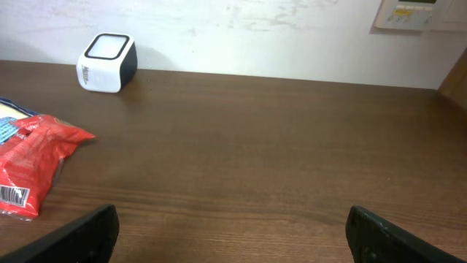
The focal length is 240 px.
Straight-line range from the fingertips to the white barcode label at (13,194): 28 cm.
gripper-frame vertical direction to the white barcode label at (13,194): Down.
